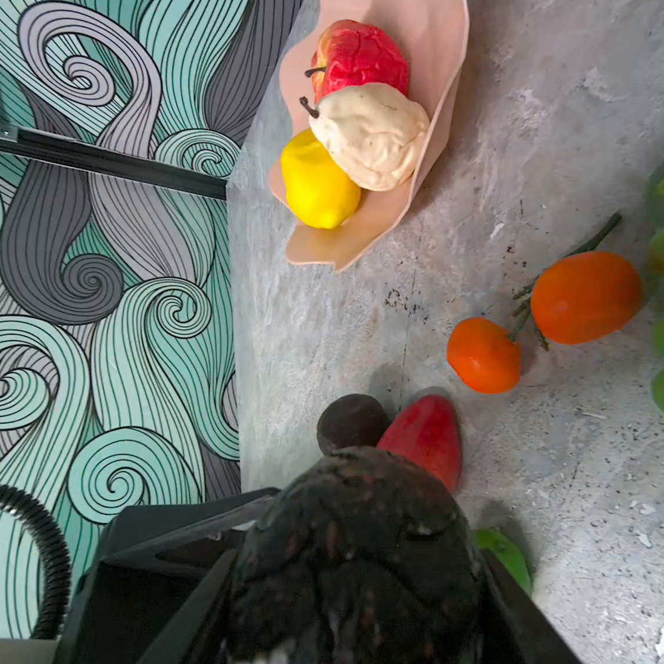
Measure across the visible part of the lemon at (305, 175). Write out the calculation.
Real size ≈ 7.3 cm
Edges: (283, 150), (345, 221)
Size in the image = √((345 − 283)² + (221 − 150)²) = 94 px
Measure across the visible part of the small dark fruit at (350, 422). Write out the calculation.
Real size ≈ 5.7 cm
Edges: (316, 430), (388, 414)
Size in the image = √((388 − 316)² + (430 − 414)²) = 74 px
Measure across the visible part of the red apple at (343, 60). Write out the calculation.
Real size ≈ 6.9 cm
Edges: (312, 62), (403, 57)
Size in the image = √((403 − 312)² + (62 − 57)²) = 91 px
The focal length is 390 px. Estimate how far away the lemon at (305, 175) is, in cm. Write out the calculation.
Depth = focal length × real size ÷ size in the image = 390 × 7.3 ÷ 94 = 30.3 cm
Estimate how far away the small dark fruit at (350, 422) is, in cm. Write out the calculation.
Depth = focal length × real size ÷ size in the image = 390 × 5.7 ÷ 74 = 30.0 cm
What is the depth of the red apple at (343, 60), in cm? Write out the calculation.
Depth = focal length × real size ÷ size in the image = 390 × 6.9 ÷ 91 = 29.6 cm
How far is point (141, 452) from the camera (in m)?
0.667
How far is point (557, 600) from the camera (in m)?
0.208
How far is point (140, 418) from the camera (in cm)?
67.8
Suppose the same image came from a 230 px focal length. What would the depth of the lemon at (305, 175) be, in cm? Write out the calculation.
Depth = focal length × real size ÷ size in the image = 230 × 7.3 ÷ 94 = 17.9 cm
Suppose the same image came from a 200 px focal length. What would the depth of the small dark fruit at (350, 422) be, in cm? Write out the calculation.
Depth = focal length × real size ÷ size in the image = 200 × 5.7 ÷ 74 = 15.4 cm
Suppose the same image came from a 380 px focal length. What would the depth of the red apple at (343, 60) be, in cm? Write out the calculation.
Depth = focal length × real size ÷ size in the image = 380 × 6.9 ÷ 91 = 28.8 cm
